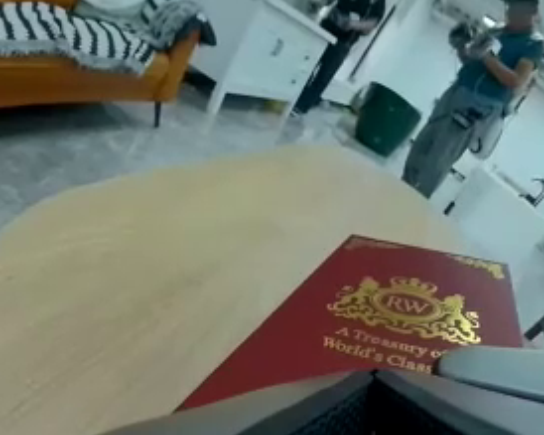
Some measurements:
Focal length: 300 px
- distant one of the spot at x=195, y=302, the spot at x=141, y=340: the spot at x=195, y=302
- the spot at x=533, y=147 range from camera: 3.4 metres
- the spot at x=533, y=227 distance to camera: 2.0 metres
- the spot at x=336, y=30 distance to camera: 2.4 metres
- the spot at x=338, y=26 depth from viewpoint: 2.4 metres
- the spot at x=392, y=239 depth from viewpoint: 0.5 metres
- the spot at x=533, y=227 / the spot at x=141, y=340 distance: 3.0 metres
